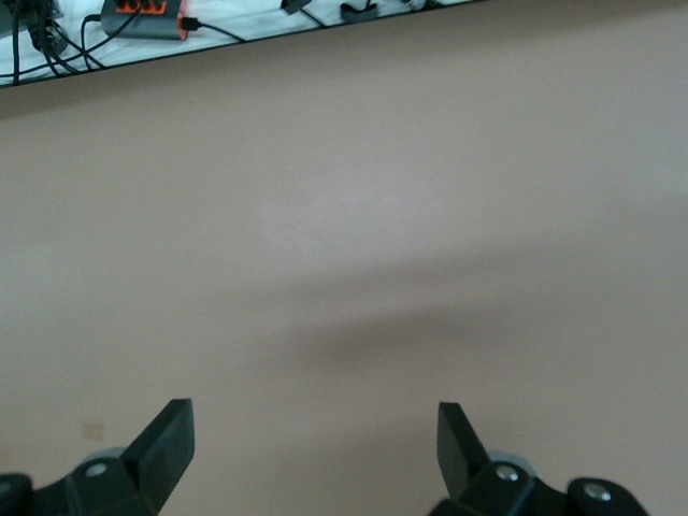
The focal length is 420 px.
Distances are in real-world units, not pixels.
> I'm wondering how far the point at [607, 435] is from the point at [172, 29].
29.1 inches
> What distance separates the point at [172, 29] from the camera?
19.6 inches
> Can you tell if the point at [201, 325] is more than 10 inches away from the camera?
yes
> How far into the scene is the point at [639, 182], counting from the camera?
19.9 inches
> How far is the point at [269, 84] to the point at [639, 182]?
18.6 inches
> How far off is the point at [201, 395] from whoever took this picture?
21.3 inches
> Camera distance of the point at [202, 425]?
21.4 inches
